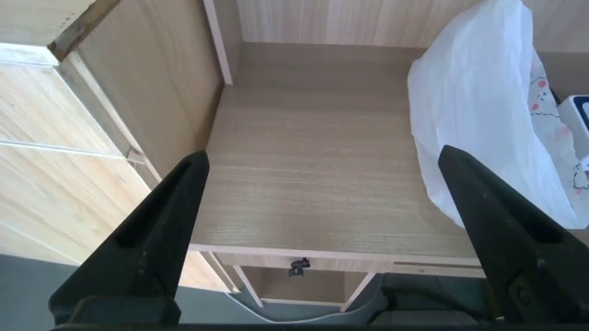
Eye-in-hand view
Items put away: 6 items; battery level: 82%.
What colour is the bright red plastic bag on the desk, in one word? White
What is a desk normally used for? A desk is normally used as a surface for working, writing or studying.
the surface at (259, 125) or the surface at (162, 124) nearer to camera surface at (162, 124)
How far is the surface at (542, 186) from where the picture was taken? I need it in centimeters. Number only. 31.6
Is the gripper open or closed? It is open.
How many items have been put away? 6 items have been put away.
Find the distance between the surface at (46, 52) and the bag at (488, 119). I need it in centimeters. Number only. 43.5
